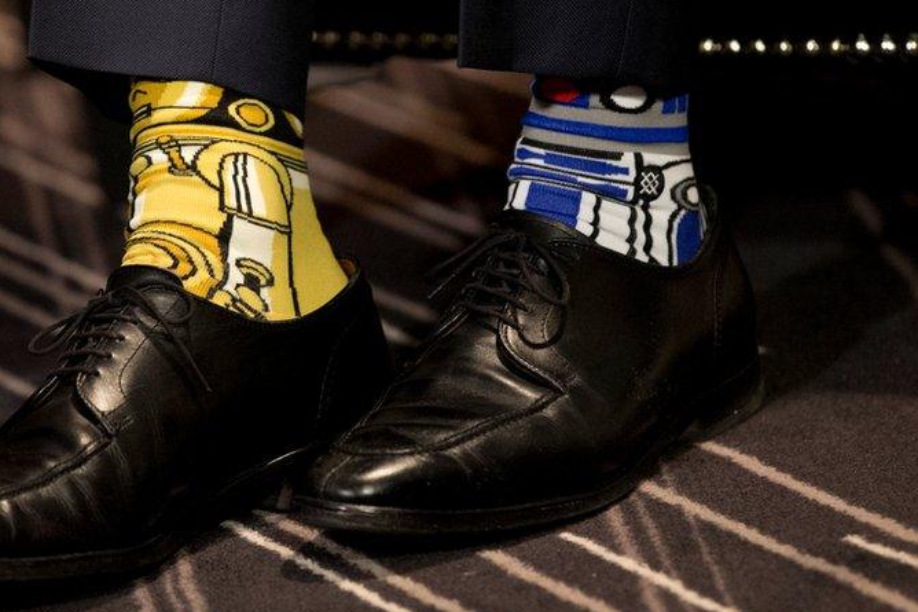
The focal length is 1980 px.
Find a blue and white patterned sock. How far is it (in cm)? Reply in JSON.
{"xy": [610, 169], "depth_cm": 108.1}
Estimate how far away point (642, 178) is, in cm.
108.6
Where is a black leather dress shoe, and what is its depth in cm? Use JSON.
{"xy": [136, 436], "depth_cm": 97.5}
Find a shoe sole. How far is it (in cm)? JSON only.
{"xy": [540, 515], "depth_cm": 99.3}
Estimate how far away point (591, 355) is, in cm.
102.3
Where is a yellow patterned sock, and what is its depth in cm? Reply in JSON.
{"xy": [227, 201], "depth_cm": 105.0}
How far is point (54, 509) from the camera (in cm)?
94.1
